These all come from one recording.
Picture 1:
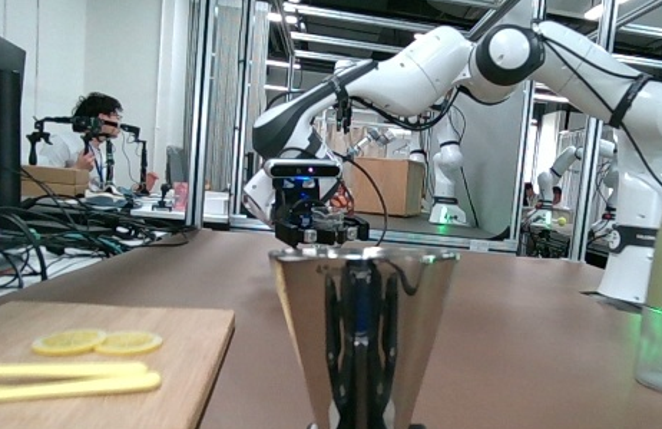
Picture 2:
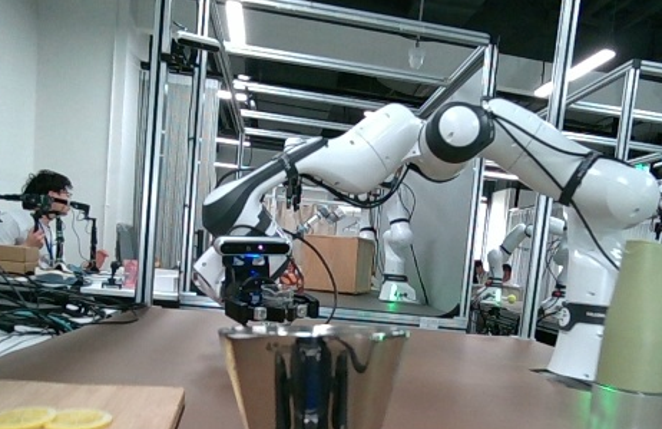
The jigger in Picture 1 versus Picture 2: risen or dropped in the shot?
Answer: risen
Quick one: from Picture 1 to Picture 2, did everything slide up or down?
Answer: down
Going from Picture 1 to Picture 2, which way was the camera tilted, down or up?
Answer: up
